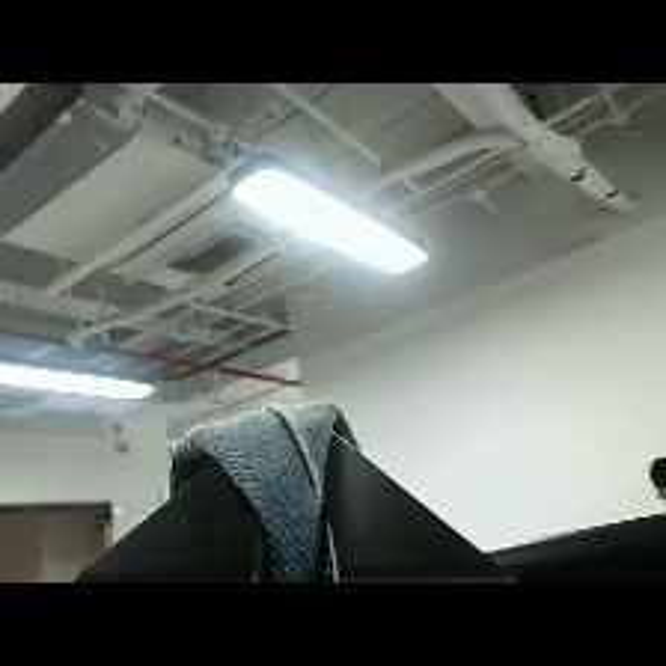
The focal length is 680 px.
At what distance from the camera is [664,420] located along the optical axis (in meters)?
2.924
